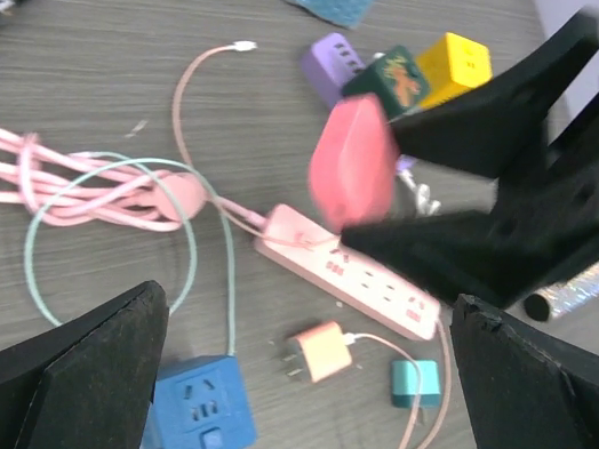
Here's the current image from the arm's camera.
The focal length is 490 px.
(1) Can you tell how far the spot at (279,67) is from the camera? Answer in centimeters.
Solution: approximately 51.2 centimeters
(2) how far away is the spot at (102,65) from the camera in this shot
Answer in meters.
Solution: approximately 0.423 meters
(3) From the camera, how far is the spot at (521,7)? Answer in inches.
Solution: approximately 30.6 inches
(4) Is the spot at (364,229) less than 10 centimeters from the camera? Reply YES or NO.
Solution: NO
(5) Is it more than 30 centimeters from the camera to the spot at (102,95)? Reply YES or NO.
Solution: YES
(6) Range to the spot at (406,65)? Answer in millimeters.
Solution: approximately 472 millimeters
